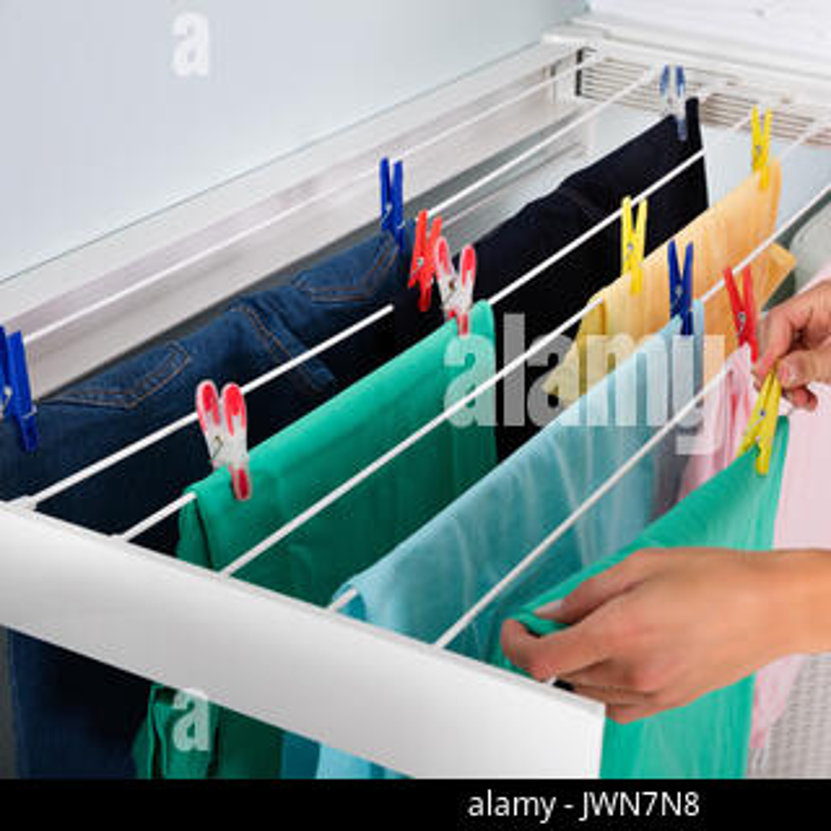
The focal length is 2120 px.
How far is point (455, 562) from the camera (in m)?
1.237
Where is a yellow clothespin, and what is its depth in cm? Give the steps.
Location: (764, 424)
Endpoints: (756, 471), (772, 372)
Size in pixels = sqrt((772 - 756)^2 + (471 - 372)^2) = 100 px
Actual size ≈ 6.2 cm
Depth = focal length * actual size / size in pixels = 2120 * 6.2 / 100 = 131.4 cm
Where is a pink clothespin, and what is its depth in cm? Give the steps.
Location: (227, 432)
Endpoints: (211, 383), (245, 499)
Size in pixels = sqrt((245 - 211)^2 + (499 - 383)^2) = 121 px
Actual size ≈ 7.2 cm
Depth = focal length * actual size / size in pixels = 2120 * 7.2 / 121 = 126.1 cm
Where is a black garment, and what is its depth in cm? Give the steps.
Location: (582, 260)
Endpoints: (497, 442), (694, 99)
Size in pixels = sqrt((694 - 497)^2 + (442 - 99)^2) = 396 px
Actual size ≈ 28.8 cm
Depth = focal length * actual size / size in pixels = 2120 * 28.8 / 396 = 154.2 cm
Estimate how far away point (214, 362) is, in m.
1.339
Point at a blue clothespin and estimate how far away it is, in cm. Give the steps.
Location: (681, 286)
Endpoints: (671, 240), (684, 333)
Size in pixels = sqrt((684 - 671)^2 + (333 - 240)^2) = 94 px
Actual size ≈ 6.5 cm
Depth = focal length * actual size / size in pixels = 2120 * 6.5 / 94 = 146.6 cm
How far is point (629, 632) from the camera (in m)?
1.098
